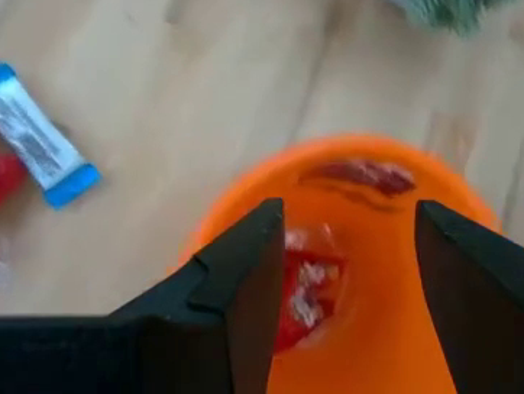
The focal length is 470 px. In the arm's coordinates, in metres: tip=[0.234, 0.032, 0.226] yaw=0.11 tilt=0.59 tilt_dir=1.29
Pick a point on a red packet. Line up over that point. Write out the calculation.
Red packet: at (309, 290)
Spot straight below the gripper: (243, 227)
Offset right in the image ≈ 0.043 m
Offset up in the image ≈ -0.042 m
Image right, in the arm's axes = (cos(yaw), sin(yaw)) = (cos(0.11), sin(0.11)) = (0.994, 0.110)
Image up, in the arm's axes = (-sin(yaw), cos(yaw)) = (-0.110, 0.994)
Move = offset right × image right + offset up × image up = 0.043 × (0.994, 0.110) + (-0.042) × (-0.110, 0.994) = (0.047, -0.037) m
New position = tip + move = (0.234, 0.032) + (0.047, -0.037) = (0.281, -0.005) m
Distance to move = √(0.047² + (-0.037)²) = 0.060 m
Lined up before moving (within 0.02 m)? 0.060 ≥ 0.02, so no
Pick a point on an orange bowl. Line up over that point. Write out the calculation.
Orange bowl: at (406, 306)
Spot straight below the gripper: (243, 227)
Offset right in the image ≈ 0.097 m
Offset up in the image ≈ -0.049 m
Image right, in the arm's axes = (cos(yaw), sin(yaw)) = (cos(0.11), sin(0.11)) = (0.994, 0.110)
Image up, in the arm's axes = (-sin(yaw), cos(yaw)) = (-0.110, 0.994)
Move = offset right × image right + offset up × image up = 0.097 × (0.994, 0.110) + (-0.049) × (-0.110, 0.994) = (0.102, -0.038) m
New position = tip + move = (0.234, 0.032) + (0.102, -0.038) = (0.336, -0.006) m
Distance to move = √(0.102² + (-0.038)²) = 0.109 m
Lined up before moving (within 0.02 m)? 0.109 ≥ 0.02, so no
